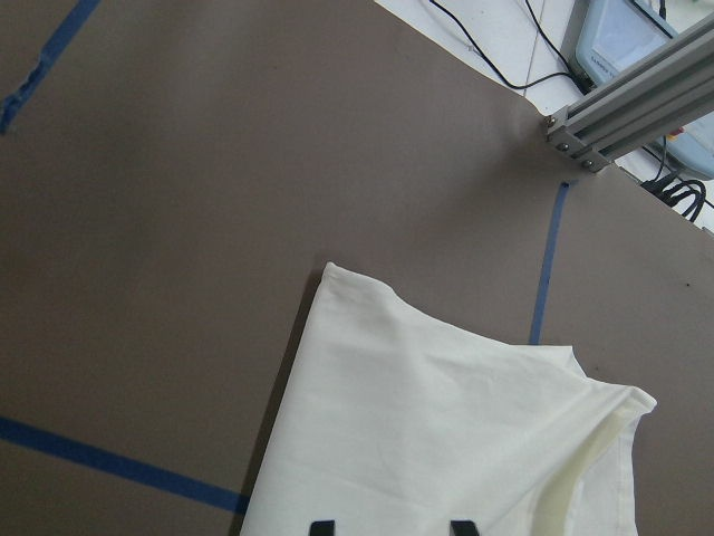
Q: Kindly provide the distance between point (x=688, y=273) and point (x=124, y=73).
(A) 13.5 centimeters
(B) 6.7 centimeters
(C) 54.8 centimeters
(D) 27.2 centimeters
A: (C)
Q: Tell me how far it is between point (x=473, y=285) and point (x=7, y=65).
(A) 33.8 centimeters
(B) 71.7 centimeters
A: (A)
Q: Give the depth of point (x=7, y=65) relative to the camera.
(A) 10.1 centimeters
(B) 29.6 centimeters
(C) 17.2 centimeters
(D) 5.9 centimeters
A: (B)
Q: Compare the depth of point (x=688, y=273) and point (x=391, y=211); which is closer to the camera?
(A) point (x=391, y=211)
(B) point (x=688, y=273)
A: (A)
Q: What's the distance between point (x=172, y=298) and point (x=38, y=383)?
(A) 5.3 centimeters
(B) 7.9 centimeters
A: (B)
